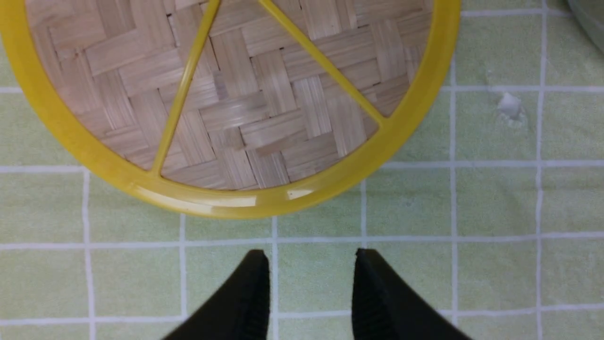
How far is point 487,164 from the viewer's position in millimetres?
222

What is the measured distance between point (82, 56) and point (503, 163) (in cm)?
21.0

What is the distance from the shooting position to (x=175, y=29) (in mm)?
186

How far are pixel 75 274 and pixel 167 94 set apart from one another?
4.02 inches

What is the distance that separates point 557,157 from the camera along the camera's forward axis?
0.22 metres

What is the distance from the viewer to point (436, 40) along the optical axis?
20.2 centimetres

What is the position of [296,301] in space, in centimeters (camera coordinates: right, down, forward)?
(-0.4, 6.5, 21.9)

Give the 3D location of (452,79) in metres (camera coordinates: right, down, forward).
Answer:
(0.076, -0.049, 0.218)

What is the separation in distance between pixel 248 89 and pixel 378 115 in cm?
6.1

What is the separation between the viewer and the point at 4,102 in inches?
8.17

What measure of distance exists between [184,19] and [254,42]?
0.03 meters

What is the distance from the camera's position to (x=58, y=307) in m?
0.21

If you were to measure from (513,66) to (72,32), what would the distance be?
0.21 meters

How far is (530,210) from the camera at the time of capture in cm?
22.5

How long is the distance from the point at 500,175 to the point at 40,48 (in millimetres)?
231

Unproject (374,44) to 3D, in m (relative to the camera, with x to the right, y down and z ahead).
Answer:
(0.032, -0.060, 0.196)

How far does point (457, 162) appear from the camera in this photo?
221 mm

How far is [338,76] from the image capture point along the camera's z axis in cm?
19.4
